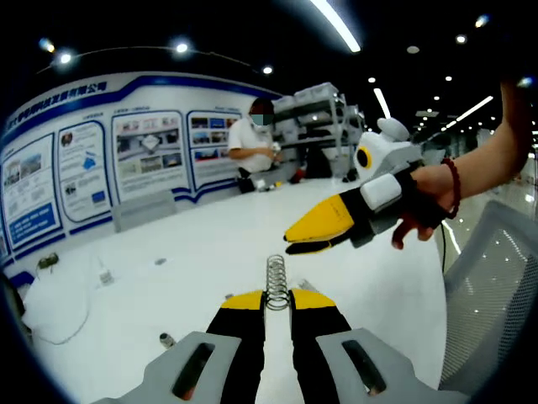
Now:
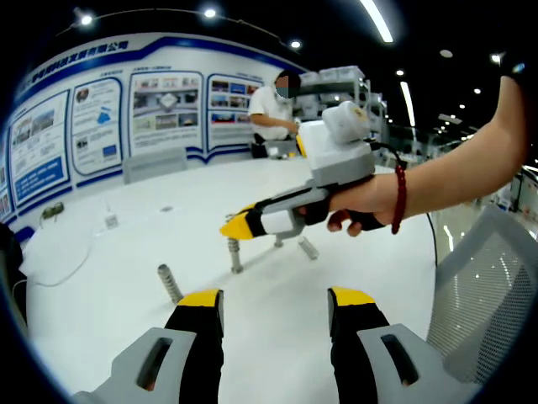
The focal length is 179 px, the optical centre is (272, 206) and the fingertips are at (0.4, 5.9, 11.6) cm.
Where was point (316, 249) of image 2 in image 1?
[314, 287]
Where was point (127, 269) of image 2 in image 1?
[129, 330]
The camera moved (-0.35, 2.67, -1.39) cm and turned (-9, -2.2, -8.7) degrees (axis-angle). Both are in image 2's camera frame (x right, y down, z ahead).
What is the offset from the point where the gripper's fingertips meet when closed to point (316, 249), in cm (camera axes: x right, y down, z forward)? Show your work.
Match in image 1: (314, 287)
Lens distortion: too large to triangulate
Depth ~ 29.4 cm
Right of the camera ~ 7.5 cm
Down from the camera ~ 7.4 cm
Offset = (right, down, depth) - fingertips = (7.5, 7.4, 29.4) - (0.4, 5.9, 11.6) = (7.1, 1.5, 17.8) cm
Would closing now pinch that exact spot? no
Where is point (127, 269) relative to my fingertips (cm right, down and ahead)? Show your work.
Match in image 1: (129, 330)
Lens distortion: too large to triangulate
Depth ~ 20.9 cm
Right of the camera ~ -24.1 cm
Down from the camera ~ 10.5 cm
Offset = (right, down, depth) - fingertips = (-24.1, 10.5, 20.9) - (0.4, 5.9, 11.6) = (-24.5, 4.6, 9.3) cm
Would closing now pinch that exact spot? no
